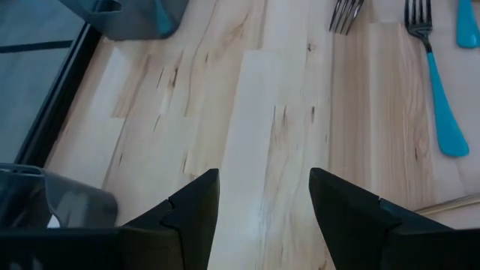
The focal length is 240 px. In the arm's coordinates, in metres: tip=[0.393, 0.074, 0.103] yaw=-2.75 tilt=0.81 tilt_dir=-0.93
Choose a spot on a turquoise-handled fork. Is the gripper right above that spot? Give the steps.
Turquoise-handled fork: at (452, 142)
Spot straight below the gripper: (286, 211)
Error right in the picture ≈ 0.133 m
Error up in the picture ≈ 0.047 m
Picture right, in the arm's axes = (cos(yaw), sin(yaw)) = (cos(-2.75), sin(-2.75)) = (-0.924, -0.382)
Picture up, in the arm's axes = (-sin(yaw), cos(yaw)) = (0.382, -0.924)
Move = error right × picture right + error up × picture up = 0.133 × (-0.924, -0.382) + 0.047 × (0.382, -0.924) = (-0.105, -0.094) m
Goal = tip + move = (0.393, 0.074) + (-0.105, -0.094) = (0.288, -0.020) m
Length of the move = √((-0.105)² + (-0.094)²) = 0.141 m
Lined up (within 0.02 m)? 0.141 ≥ 0.02, so no
